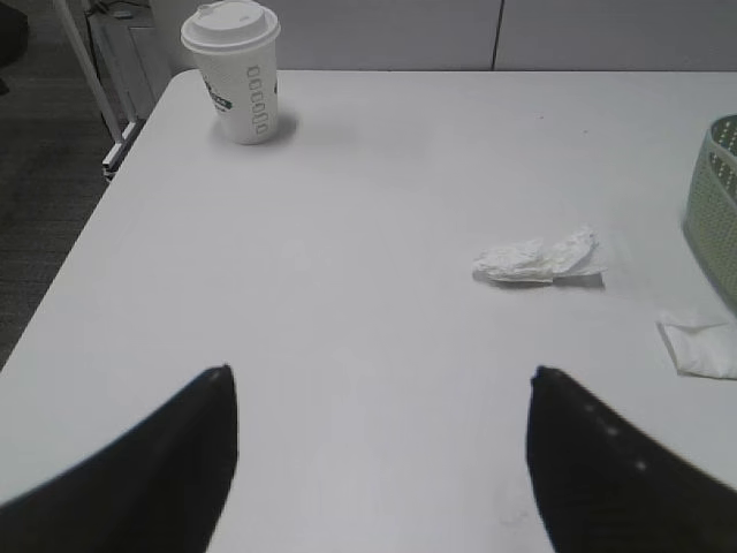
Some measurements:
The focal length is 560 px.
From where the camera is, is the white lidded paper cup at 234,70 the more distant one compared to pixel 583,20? nope
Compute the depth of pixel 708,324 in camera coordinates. 42.0 cm
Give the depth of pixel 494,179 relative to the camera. 55.0 cm
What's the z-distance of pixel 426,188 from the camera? 54.2 cm
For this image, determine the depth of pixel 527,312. 43.5 cm
